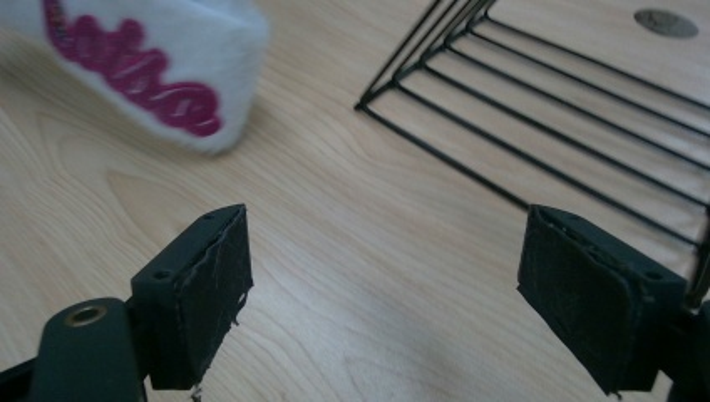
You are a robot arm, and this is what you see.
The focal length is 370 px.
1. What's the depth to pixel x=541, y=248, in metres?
0.088 metres.
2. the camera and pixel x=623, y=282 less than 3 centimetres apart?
No.
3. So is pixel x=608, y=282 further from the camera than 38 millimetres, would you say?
Yes.
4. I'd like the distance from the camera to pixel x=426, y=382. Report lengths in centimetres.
13.6 centimetres.
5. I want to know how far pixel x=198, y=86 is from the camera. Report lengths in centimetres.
18.0 centimetres.
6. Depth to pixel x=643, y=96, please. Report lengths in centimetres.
24.6 centimetres.
